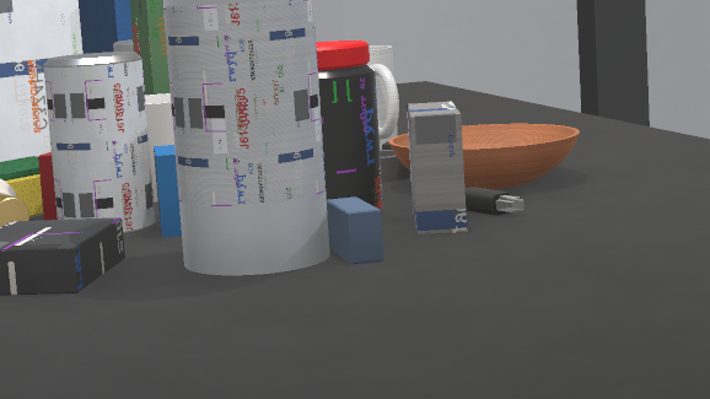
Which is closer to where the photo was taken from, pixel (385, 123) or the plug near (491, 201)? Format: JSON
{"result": "plug near (491, 201)"}
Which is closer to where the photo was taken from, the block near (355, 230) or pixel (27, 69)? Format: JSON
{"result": "block near (355, 230)"}
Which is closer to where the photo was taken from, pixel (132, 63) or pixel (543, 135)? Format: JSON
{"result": "pixel (132, 63)"}
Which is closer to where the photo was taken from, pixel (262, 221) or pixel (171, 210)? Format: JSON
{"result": "pixel (262, 221)"}
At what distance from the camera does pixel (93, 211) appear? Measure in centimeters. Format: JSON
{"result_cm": 96.8}
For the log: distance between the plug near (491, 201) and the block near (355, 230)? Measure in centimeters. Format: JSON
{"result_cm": 15.4}
